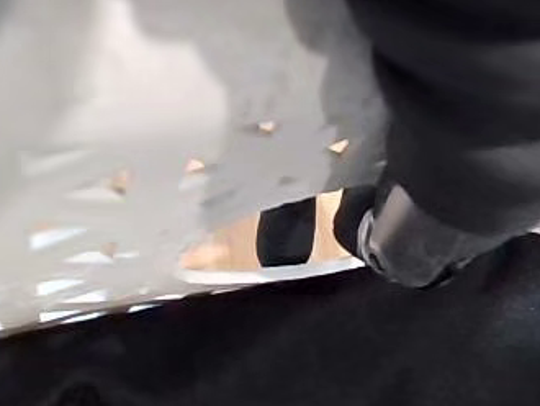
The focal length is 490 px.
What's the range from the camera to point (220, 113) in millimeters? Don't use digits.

sixty-seven millimetres

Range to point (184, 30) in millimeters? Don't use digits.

fifty-eight millimetres

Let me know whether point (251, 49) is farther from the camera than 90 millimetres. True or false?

false

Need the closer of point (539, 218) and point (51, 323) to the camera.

point (539, 218)

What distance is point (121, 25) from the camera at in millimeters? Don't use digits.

fifty-five millimetres

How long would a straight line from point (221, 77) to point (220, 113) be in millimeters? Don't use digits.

six millimetres

